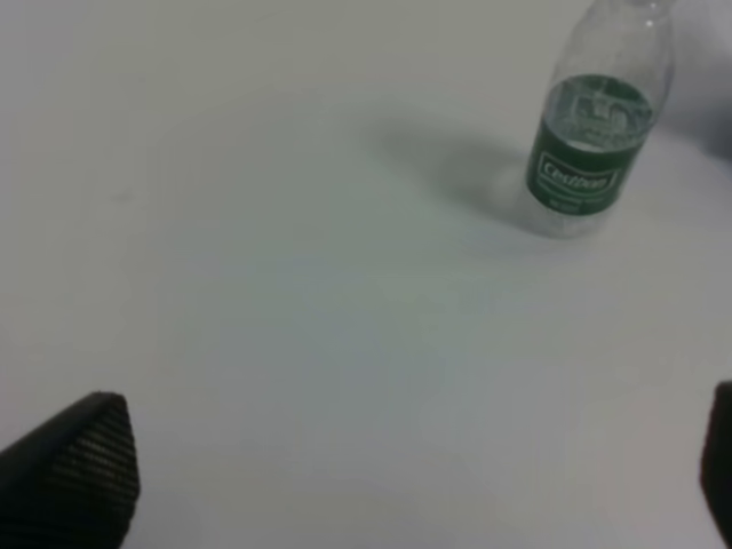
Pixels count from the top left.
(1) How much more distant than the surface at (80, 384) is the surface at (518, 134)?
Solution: Roughly 122 mm.
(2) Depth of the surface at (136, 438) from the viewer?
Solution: Roughly 343 mm.
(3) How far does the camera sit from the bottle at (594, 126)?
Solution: Close to 354 mm.
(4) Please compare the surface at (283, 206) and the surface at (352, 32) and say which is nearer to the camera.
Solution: The surface at (283, 206) is in front.
